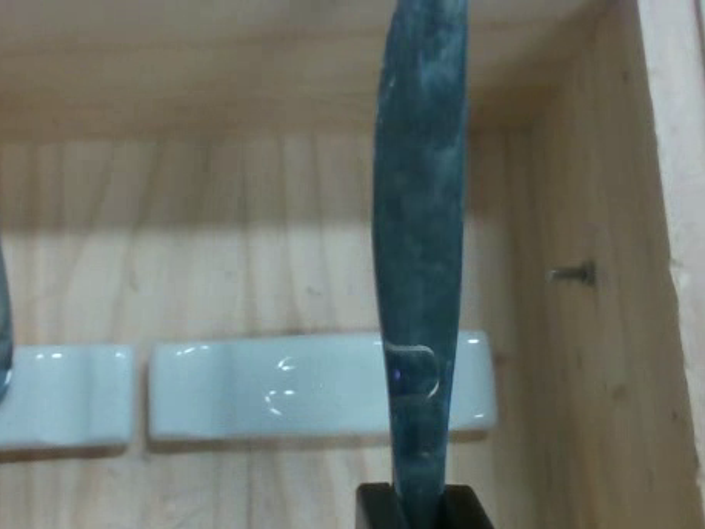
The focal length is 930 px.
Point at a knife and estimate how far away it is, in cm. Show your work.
Location: (420, 123)
Endpoints: (376, 273), (460, 274)
Span in the image = sqrt((460 - 376)^2 + (274 - 273)^2) = 84 px
Actual span ≈ 1.6 cm
Distance from the camera = focal length * actual span / span in the image = 930 * 1.6 / 84 = 17.7 cm
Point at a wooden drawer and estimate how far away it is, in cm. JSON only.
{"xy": [171, 149], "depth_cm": 34.2}
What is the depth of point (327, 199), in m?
0.34
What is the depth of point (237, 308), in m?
0.33
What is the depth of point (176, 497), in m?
0.31
